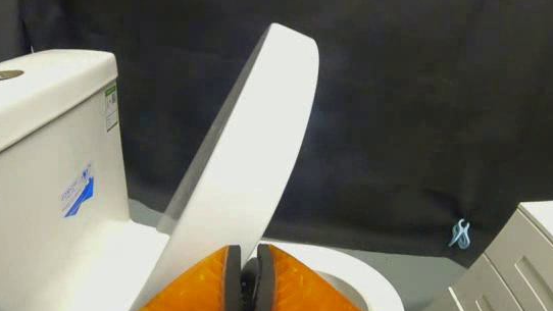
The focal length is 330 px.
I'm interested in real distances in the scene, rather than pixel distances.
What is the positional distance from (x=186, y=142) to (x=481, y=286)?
110.2cm

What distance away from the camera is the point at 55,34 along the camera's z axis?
0.958m

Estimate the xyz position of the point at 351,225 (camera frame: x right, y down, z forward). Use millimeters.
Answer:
(337, 368, 1421)

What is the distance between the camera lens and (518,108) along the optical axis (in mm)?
1036

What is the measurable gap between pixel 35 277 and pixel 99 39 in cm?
102.6

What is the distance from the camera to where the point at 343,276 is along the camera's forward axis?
0.542m

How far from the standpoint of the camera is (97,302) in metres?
0.420

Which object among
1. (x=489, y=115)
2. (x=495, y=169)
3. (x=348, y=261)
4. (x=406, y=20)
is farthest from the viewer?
(x=495, y=169)

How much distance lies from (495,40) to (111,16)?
4.546 ft

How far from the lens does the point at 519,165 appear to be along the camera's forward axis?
115.9 centimetres

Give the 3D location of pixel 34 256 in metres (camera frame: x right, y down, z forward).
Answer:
(-0.272, 0.150, 0.286)

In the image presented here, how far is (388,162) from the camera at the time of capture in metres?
1.226

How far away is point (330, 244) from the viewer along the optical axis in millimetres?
1441

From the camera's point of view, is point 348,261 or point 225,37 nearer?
point 348,261

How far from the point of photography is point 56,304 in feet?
1.076

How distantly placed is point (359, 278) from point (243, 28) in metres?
0.862

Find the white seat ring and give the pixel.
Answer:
(375, 287)

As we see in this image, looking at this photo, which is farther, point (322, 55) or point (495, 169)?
point (495, 169)

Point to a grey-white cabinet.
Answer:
(534, 297)

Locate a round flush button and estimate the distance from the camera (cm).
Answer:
(2, 74), 28.6 cm
